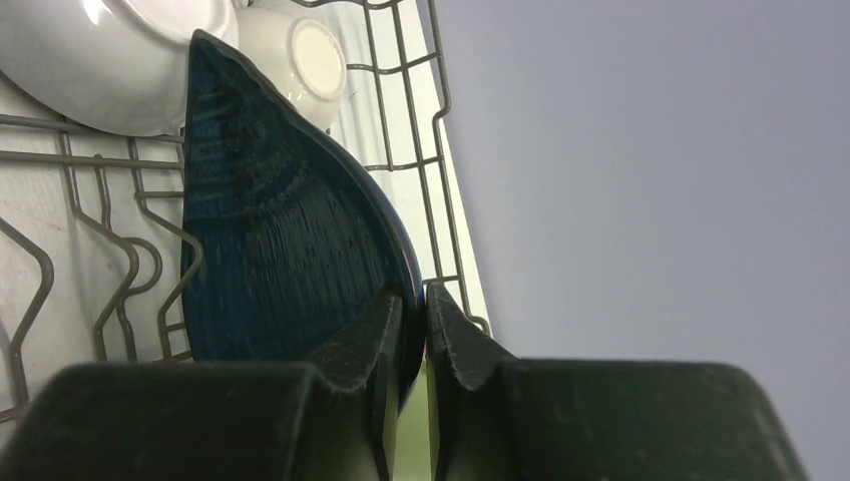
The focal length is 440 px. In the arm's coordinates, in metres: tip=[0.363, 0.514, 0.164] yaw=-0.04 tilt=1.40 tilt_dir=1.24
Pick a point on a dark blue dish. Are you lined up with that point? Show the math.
Dark blue dish: at (282, 241)
Where the gripper would land if lowered straight down: (295, 309)
Gap right in the picture ≈ -0.010 m
Gap up in the picture ≈ 0.028 m
Picture right, in the arm's axes = (cos(yaw), sin(yaw)) = (cos(-0.04), sin(-0.04)) = (0.999, -0.040)
Picture up, in the arm's axes = (-sin(yaw), cos(yaw)) = (0.040, 0.999)
Move = gap right * picture right + gap up * picture up = -0.010 * (0.999, -0.040) + 0.028 * (0.040, 0.999) = (-0.009, 0.028) m
New position = tip + move = (0.363, 0.514) + (-0.009, 0.028) = (0.354, 0.542) m
Distance to move = sqrt((-0.009)^2 + 0.028^2) = 0.029 m
Lined up (within 0.02 m)? 0.029 >= 0.02, so no
